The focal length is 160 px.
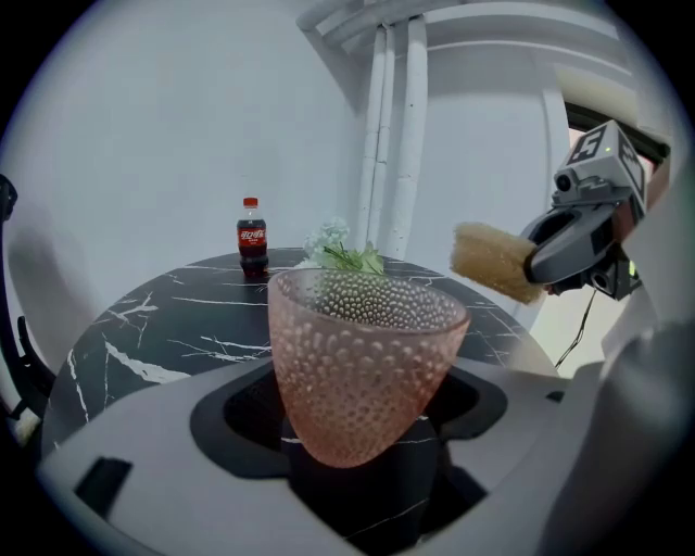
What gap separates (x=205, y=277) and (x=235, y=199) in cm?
43.9

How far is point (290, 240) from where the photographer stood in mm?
804

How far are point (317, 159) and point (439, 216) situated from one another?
0.679m

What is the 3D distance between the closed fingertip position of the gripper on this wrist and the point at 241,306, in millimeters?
201

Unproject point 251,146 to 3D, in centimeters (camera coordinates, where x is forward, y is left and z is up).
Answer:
(51.4, 40.8, 54.2)

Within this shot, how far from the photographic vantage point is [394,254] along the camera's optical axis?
63.7 centimetres

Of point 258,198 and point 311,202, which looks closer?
point 258,198

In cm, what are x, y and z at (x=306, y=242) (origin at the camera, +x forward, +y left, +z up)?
(23.0, 6.2, 4.8)

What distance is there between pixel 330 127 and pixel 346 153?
0.183m

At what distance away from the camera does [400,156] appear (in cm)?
53.3

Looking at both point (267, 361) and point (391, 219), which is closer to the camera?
point (267, 361)

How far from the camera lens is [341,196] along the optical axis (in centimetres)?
94.1

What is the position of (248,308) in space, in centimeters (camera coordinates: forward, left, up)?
(21.6, 14.9, -4.9)

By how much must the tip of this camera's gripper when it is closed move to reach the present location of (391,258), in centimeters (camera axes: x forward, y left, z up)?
(45.0, -13.9, 11.3)

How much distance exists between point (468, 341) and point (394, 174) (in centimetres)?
62.8

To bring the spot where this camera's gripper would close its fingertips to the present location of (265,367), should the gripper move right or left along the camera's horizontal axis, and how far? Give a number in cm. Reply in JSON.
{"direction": "left", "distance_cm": 5.2}

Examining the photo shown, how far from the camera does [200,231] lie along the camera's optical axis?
0.494 m

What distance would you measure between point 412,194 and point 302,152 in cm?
57.1

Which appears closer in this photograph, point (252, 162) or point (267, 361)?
point (267, 361)

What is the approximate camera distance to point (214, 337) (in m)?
0.153

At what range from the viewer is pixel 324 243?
23.2 cm

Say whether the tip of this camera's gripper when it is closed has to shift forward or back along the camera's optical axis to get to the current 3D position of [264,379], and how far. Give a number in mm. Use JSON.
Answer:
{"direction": "back", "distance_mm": 45}

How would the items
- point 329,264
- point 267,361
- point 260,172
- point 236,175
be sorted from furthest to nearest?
1. point 260,172
2. point 236,175
3. point 329,264
4. point 267,361

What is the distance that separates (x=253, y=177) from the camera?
0.575m

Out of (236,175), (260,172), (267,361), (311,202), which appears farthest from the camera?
(311,202)

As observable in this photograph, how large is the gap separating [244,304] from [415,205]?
674 mm

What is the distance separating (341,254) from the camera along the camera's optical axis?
0.822ft
